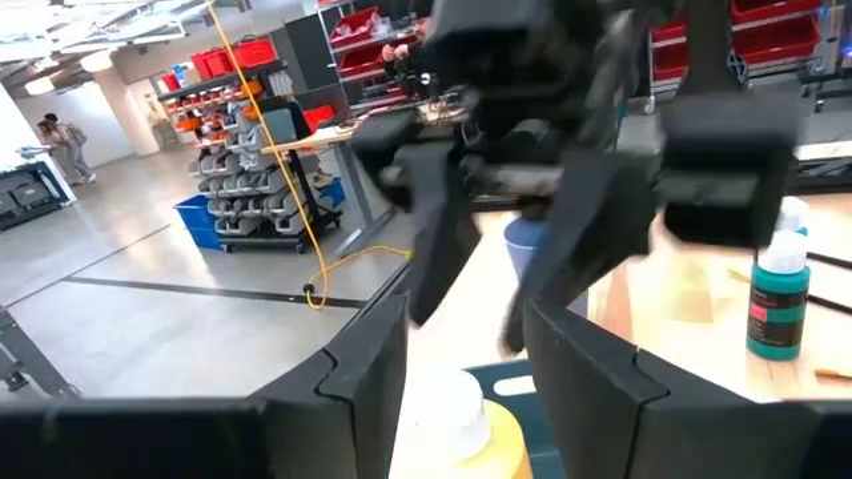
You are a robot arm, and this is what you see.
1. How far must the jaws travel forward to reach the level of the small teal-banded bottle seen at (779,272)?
185 mm
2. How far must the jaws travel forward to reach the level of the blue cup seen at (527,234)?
305 mm
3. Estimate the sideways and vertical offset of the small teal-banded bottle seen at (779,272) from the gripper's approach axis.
right by 240 mm, then down by 68 mm
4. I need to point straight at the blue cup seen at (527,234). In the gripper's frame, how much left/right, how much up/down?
right by 85 mm, then down by 81 mm
